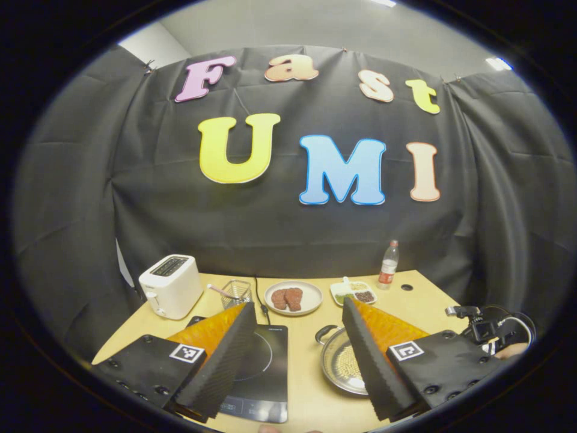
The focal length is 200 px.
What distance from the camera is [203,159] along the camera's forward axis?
716mm

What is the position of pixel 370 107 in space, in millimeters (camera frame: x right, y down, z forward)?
(356, -549, 666)

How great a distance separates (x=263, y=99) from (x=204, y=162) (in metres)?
0.397

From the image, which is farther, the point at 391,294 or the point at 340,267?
the point at 340,267

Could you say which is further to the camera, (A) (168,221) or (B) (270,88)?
(A) (168,221)

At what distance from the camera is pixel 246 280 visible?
0.799 meters

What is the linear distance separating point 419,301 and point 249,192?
83.1cm

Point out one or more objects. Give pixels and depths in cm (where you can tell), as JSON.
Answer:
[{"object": "bottle", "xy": [388, 273], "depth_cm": 65.7}, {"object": "wire basket", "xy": [237, 293]}, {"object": "cooktop", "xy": [264, 367]}, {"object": "white toaster", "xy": [170, 293], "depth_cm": 46.5}, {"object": "pot", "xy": [337, 363], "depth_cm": 30.1}, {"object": "divided dish", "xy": [354, 291], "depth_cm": 64.8}]

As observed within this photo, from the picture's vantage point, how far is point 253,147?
2.340 ft

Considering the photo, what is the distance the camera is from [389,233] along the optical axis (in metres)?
0.769

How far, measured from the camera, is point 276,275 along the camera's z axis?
2.781ft

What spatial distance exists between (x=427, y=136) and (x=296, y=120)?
631 mm

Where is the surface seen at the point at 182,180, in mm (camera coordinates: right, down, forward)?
(-462, -181, 732)

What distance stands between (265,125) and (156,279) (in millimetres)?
742

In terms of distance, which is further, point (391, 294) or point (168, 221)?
point (168, 221)

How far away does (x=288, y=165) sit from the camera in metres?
0.727

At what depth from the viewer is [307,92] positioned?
67.3cm

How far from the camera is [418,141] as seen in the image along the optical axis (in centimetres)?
67.7
